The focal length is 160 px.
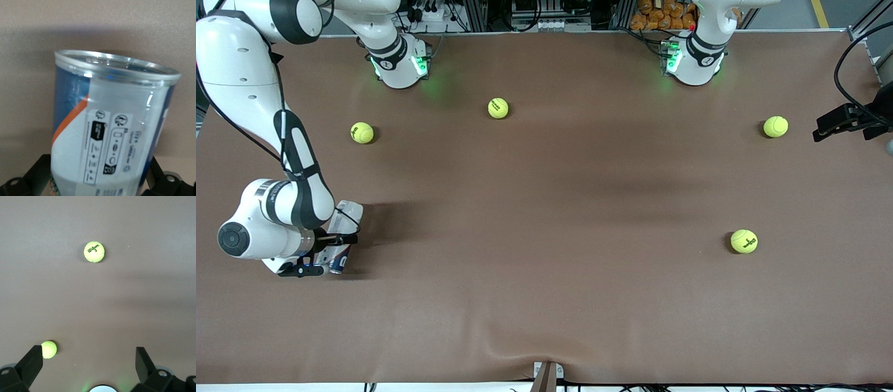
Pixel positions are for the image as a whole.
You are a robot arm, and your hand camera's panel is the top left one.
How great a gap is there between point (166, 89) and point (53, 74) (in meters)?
0.091

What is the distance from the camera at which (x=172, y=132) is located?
0.144 m

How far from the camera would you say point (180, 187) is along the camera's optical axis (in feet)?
0.313

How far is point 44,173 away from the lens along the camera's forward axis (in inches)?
5.34

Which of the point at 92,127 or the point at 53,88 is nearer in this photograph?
the point at 92,127

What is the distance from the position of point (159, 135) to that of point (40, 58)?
0.367ft

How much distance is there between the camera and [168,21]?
114 mm

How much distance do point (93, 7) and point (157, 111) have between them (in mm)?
88

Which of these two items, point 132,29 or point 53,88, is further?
point 53,88

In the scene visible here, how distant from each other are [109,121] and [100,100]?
0.48 inches

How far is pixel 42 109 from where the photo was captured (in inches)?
5.88

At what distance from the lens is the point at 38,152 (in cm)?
16.7

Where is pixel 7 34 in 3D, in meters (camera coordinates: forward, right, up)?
(0.129, -0.072, 0.051)

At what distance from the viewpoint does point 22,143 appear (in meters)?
0.165

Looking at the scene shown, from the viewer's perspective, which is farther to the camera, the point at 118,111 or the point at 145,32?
the point at 145,32

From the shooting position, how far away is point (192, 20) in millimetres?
112

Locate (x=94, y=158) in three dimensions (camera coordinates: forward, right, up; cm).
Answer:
(9.1, -0.2, -3.5)
